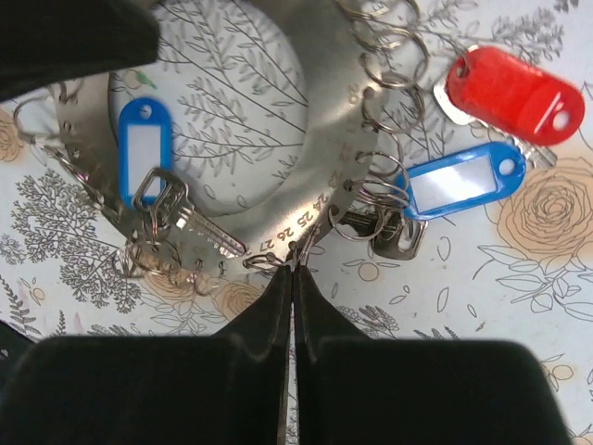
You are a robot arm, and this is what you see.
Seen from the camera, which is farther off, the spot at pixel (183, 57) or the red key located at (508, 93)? the spot at pixel (183, 57)
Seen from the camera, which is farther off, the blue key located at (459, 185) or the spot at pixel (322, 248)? the spot at pixel (322, 248)
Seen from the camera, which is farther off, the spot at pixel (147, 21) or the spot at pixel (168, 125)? the spot at pixel (168, 125)
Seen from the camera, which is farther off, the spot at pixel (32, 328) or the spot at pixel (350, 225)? the spot at pixel (32, 328)
